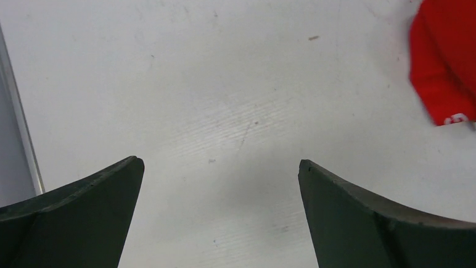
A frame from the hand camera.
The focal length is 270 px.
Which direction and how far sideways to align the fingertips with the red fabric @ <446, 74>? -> About 24.6 cm right.
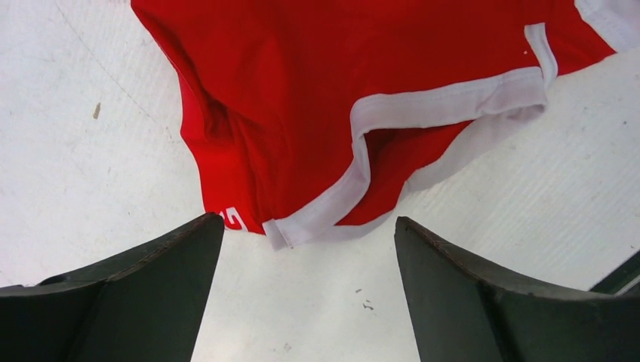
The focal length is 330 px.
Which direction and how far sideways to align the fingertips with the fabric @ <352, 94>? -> About 2.3 cm right.
